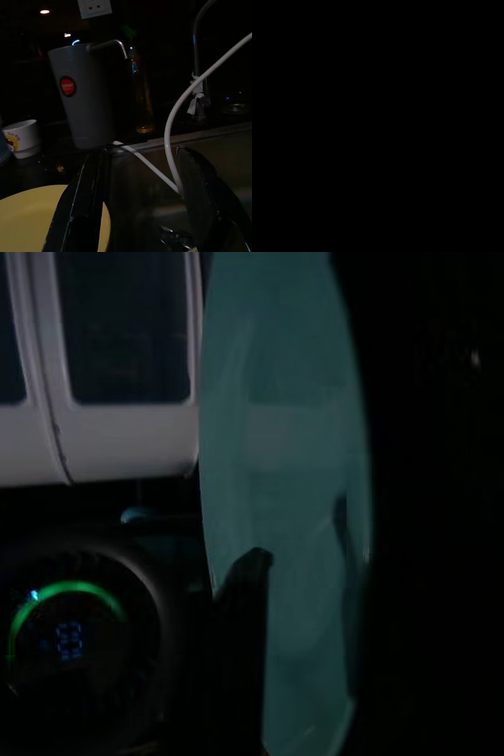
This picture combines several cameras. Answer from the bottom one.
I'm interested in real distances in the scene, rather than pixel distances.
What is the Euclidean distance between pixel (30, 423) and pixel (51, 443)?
1.8 centimeters.

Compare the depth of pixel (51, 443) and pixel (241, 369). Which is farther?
Pixel (51, 443).

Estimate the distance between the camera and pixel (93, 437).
30.4 centimeters.

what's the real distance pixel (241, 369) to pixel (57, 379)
14.8 centimeters.

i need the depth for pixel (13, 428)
28.6 centimeters.

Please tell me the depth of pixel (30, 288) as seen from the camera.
26.1 centimeters.

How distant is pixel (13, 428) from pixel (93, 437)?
4.7 centimeters.

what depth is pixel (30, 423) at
28.6 centimeters.

